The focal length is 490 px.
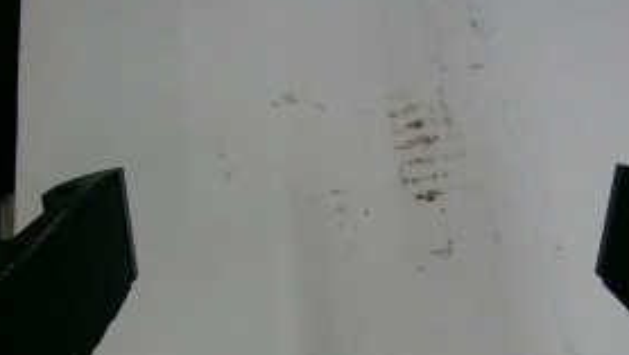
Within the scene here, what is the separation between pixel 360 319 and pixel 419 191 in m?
0.08

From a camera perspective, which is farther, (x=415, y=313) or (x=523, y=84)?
(x=523, y=84)

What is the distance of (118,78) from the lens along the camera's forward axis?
0.983 feet

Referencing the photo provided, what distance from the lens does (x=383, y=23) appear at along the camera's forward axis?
32.3cm

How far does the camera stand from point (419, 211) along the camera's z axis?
0.30 m

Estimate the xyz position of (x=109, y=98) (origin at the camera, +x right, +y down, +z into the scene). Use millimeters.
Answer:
(-125, -48, 296)

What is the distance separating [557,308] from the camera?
0.954 feet

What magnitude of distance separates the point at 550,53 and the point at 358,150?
15.2cm

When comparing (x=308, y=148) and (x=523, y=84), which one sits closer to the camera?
(x=308, y=148)

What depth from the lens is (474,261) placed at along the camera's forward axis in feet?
0.96

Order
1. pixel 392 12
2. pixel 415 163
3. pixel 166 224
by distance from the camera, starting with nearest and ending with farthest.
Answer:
1. pixel 166 224
2. pixel 415 163
3. pixel 392 12

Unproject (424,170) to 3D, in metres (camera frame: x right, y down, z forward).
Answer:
(0.067, -0.004, 0.303)

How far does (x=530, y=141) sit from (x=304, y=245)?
0.16 metres

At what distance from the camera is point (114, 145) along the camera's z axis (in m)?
0.29

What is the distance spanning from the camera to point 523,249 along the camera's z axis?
297mm

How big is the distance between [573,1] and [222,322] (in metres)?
0.32

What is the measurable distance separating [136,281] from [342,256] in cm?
11.6

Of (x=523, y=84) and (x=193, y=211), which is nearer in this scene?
(x=193, y=211)

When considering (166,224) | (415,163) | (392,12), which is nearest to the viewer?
(166,224)

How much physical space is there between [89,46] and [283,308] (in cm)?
20.0

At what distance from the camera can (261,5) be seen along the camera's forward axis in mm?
318

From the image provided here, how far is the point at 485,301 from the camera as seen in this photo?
0.946 feet

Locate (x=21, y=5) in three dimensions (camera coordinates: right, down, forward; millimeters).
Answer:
(-187, -110, 305)
